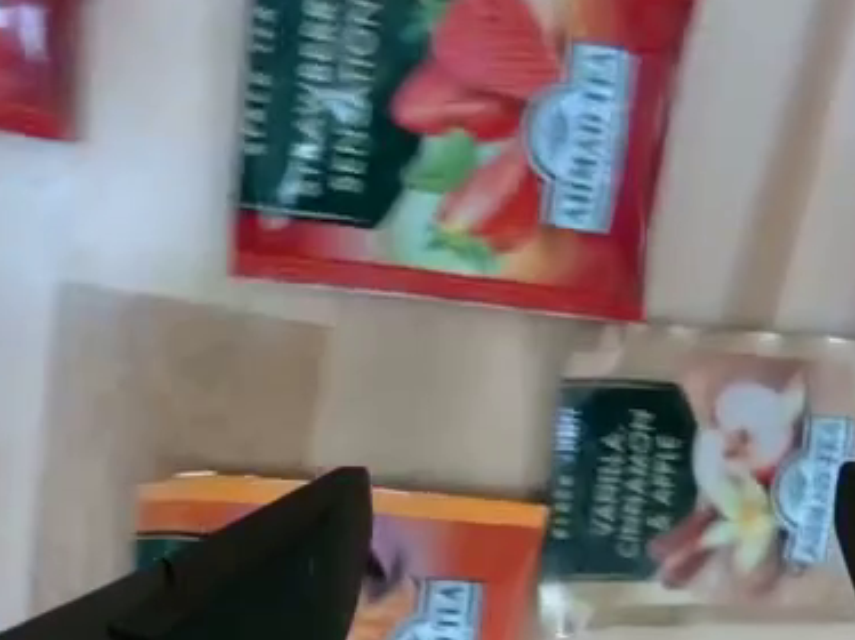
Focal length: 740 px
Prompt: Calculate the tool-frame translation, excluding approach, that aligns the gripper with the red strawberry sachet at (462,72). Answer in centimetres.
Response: Left: 2.4 cm, up: 6.1 cm.

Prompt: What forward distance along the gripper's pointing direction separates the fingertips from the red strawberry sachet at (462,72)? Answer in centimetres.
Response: 3.9 cm.

